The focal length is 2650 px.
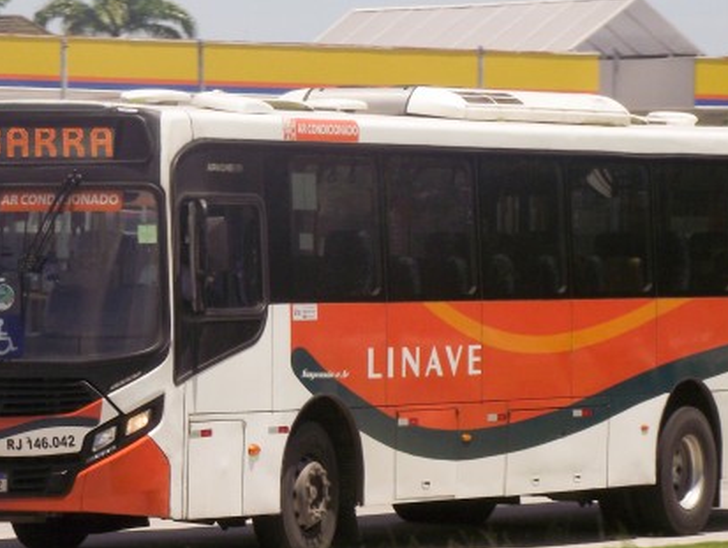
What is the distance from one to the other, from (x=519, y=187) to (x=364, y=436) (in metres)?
2.61

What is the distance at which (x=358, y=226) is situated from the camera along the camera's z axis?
17689 mm

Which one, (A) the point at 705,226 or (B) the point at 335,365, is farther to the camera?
(A) the point at 705,226

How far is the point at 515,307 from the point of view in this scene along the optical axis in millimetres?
18956

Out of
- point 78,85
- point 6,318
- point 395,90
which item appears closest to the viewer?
point 6,318

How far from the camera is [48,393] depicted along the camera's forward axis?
16.1 meters

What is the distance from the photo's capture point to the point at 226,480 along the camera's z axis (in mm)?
16322

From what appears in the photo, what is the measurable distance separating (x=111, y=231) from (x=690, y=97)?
1317 inches

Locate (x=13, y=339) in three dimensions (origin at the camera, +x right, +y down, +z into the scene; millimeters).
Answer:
(-2141, 398, 16164)

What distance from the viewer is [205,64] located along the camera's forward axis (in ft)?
145

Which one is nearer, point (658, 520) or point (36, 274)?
point (36, 274)

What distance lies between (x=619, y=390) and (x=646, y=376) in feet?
1.15

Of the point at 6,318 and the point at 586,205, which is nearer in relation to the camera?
the point at 6,318

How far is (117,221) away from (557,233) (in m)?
4.32

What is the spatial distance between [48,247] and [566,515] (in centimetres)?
730

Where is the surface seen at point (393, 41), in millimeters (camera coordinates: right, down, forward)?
(704, -5464, 62240)

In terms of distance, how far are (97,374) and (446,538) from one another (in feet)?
15.2

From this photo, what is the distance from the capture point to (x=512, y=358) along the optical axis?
18876 millimetres

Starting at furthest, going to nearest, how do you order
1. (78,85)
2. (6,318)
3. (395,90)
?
(78,85) → (395,90) → (6,318)

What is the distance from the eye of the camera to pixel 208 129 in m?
16.6

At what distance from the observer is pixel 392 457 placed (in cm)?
1776

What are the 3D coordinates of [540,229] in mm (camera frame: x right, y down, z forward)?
(1281, -320, 19255)

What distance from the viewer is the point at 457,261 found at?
60.7 feet
